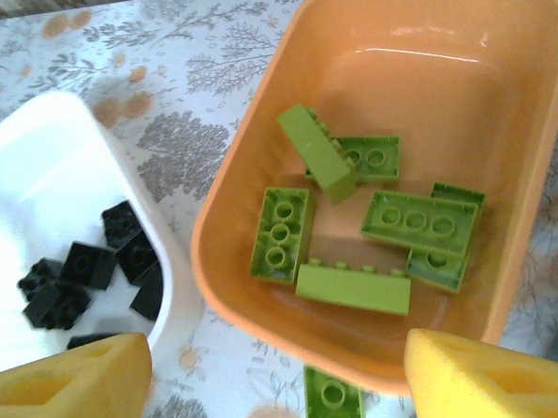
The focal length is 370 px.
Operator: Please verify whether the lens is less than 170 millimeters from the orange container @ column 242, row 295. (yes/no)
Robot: no
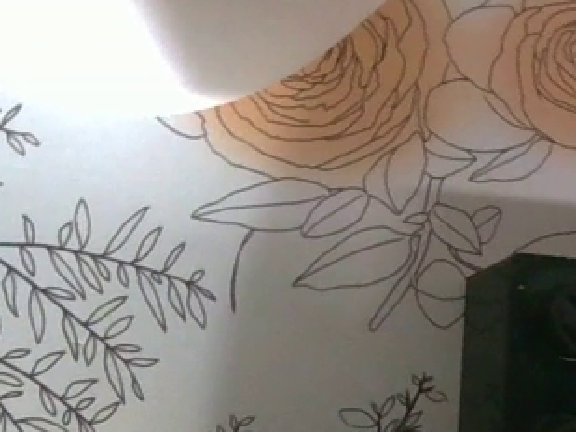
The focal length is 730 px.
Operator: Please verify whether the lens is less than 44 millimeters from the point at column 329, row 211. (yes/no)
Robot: no
